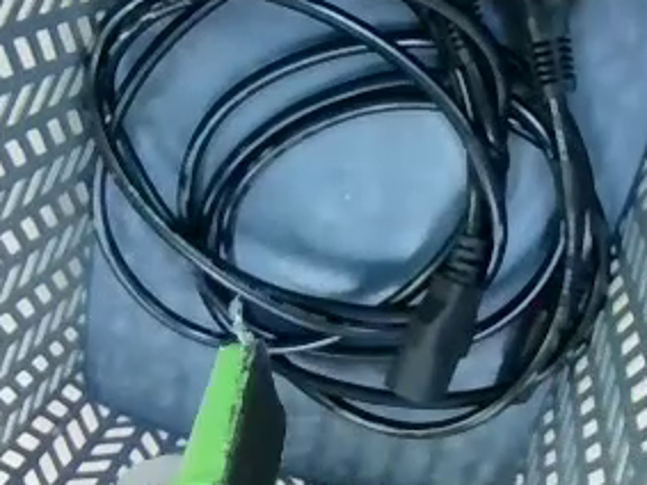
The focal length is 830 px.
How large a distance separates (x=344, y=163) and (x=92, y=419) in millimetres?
178

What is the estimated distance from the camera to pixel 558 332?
0.936 feet

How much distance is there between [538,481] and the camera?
307 millimetres

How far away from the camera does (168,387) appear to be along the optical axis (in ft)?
1.237

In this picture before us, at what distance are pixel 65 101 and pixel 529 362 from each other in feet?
0.631

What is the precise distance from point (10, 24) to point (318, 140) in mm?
123

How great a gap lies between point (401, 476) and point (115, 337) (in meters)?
0.144

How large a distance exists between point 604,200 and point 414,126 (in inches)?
2.93

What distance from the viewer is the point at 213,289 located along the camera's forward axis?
1.088 ft

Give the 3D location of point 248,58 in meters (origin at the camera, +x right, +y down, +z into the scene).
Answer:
(-0.028, -0.067, 0.300)

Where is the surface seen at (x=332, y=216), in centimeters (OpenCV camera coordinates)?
(0.3, -1.0, 32.0)

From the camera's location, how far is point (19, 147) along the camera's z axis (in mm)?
269

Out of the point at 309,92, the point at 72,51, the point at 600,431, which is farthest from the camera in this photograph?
the point at 309,92

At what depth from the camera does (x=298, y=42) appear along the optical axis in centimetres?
29.3

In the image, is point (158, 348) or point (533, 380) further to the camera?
point (158, 348)

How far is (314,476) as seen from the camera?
0.378 metres

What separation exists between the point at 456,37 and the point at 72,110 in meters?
0.142

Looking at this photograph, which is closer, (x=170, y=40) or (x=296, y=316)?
(x=170, y=40)

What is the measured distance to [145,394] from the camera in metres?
0.383

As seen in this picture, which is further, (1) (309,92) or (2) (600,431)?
(1) (309,92)

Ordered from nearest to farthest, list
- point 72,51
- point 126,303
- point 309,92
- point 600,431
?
point 600,431
point 72,51
point 309,92
point 126,303

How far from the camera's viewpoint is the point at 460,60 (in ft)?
0.859

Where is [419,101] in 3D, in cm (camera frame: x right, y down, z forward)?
(3.4, -4.9, 28.7)
